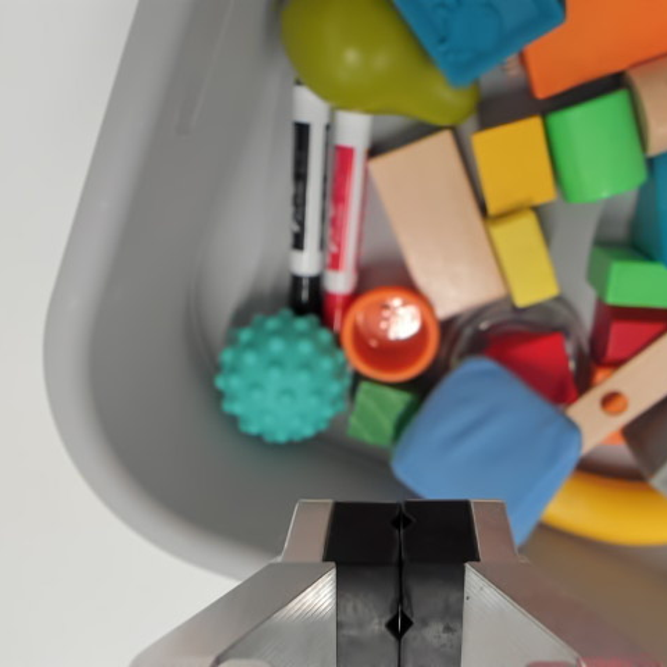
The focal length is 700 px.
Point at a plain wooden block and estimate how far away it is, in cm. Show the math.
Pixel: (423, 181)
Endpoints: (408, 144), (468, 309)
Size in pixels = √((468 − 408)² + (309 − 144)²) = 176 px
Actual size ≈ 9.0 cm
Distance = focal length × actual size / size in pixels = 700 × 9.0 / 176 = 35.8 cm
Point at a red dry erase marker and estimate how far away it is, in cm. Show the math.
Pixel: (352, 125)
Endpoints: (328, 221), (361, 223)
Size in pixels = √((361 − 328)² + (223 − 221)²) = 33 px
Actual size ≈ 1.7 cm
Distance = focal length × actual size / size in pixels = 700 × 1.7 / 33 = 36.1 cm
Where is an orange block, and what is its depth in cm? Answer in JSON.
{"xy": [607, 35], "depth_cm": 33.4}
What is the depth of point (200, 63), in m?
0.27
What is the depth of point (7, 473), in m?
0.43
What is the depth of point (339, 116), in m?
0.35
